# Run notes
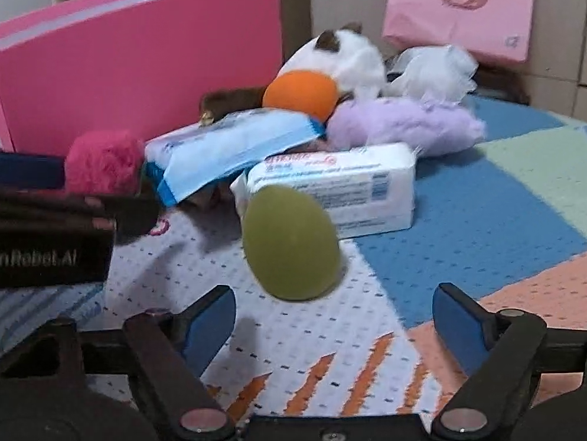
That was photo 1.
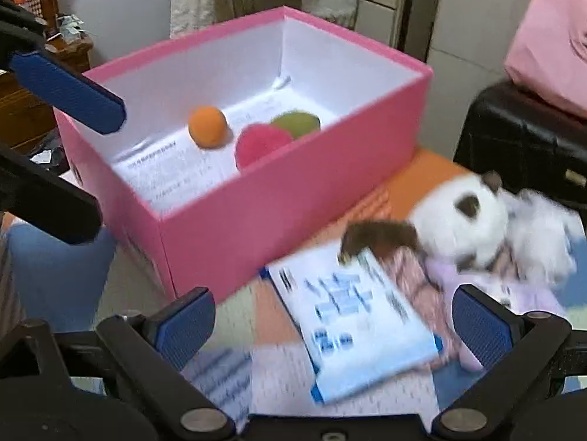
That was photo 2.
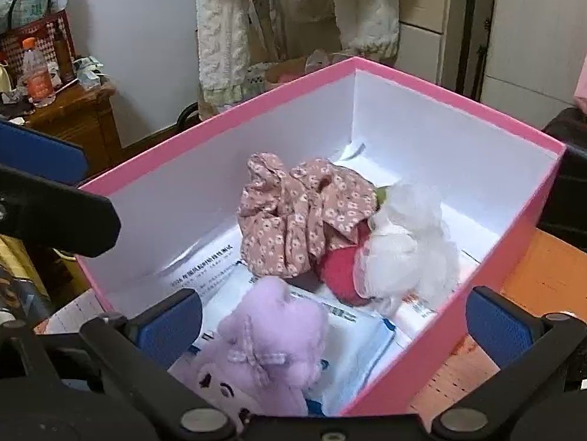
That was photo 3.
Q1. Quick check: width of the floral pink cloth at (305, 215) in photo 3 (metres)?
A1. 0.093 m.

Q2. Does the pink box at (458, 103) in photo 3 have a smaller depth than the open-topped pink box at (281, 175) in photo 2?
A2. No.

